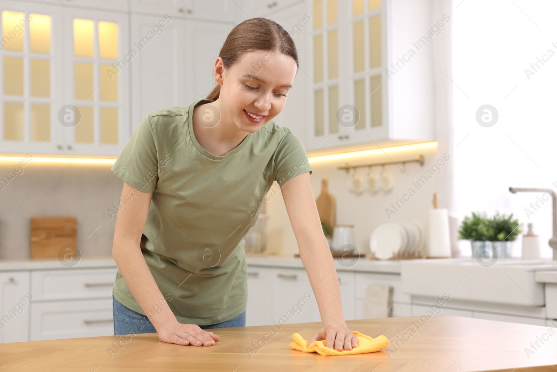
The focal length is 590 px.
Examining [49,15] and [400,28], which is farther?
[49,15]

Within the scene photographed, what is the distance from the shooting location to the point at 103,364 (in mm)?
873

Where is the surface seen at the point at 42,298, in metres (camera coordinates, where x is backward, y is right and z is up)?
(-3.23, -1.28, -0.61)

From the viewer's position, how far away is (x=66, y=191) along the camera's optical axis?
3.94 meters

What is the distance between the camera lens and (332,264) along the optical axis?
1217mm

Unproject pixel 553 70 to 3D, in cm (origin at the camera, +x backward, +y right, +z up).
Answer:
(-262, 121, 51)

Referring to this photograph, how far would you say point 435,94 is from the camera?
3.12 meters

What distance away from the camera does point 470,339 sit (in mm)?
1074

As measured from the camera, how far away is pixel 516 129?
9.01 ft

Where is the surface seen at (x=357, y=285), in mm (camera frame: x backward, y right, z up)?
(-2805, 371, -468)

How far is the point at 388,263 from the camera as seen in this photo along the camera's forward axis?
267 cm

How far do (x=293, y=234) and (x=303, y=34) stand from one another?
133 cm

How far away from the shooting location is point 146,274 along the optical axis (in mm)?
1179

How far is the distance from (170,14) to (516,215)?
8.15ft

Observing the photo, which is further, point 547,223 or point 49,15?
point 49,15

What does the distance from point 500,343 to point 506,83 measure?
2.05 metres

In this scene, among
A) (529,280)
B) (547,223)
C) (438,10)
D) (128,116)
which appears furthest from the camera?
(128,116)

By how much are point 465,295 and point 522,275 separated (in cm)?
27

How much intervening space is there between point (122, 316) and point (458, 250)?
2.01 m

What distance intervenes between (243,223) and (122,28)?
280 centimetres

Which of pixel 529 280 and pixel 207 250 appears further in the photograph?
pixel 529 280

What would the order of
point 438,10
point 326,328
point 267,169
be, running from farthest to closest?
point 438,10 → point 267,169 → point 326,328

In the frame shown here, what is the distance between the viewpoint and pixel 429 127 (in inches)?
122
